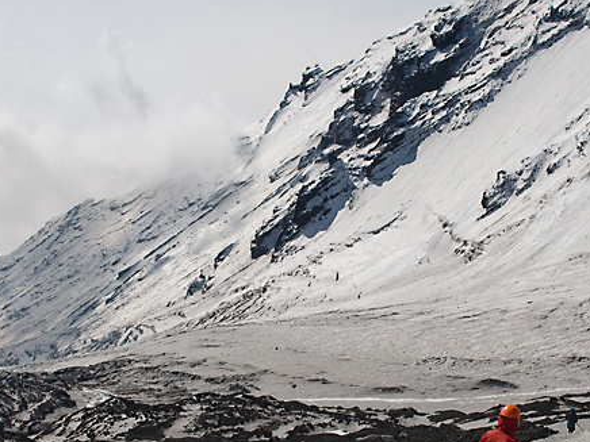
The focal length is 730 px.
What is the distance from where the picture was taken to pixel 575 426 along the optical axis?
35025mm

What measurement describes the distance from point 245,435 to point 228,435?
6.96 feet

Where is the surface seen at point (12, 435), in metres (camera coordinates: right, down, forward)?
(-23.89, 18.31, 62.36)

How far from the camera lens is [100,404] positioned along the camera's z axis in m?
70.6

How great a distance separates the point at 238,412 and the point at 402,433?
23.1m

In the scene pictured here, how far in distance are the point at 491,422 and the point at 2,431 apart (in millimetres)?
43107

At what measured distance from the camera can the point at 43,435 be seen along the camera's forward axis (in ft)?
218

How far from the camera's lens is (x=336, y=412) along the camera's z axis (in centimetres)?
6310

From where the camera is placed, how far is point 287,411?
64.6 meters

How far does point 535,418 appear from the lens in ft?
156

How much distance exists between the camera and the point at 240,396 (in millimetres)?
75116

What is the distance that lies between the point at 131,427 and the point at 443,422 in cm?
2586

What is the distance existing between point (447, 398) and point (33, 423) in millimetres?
41019

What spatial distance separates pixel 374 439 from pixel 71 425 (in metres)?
38.4

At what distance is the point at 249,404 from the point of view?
226ft

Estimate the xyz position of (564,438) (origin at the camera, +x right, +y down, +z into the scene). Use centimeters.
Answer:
(1190, 962, 3168)

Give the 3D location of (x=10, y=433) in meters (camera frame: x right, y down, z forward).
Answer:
(-25.03, 18.76, 64.72)

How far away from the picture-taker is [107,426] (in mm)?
62214
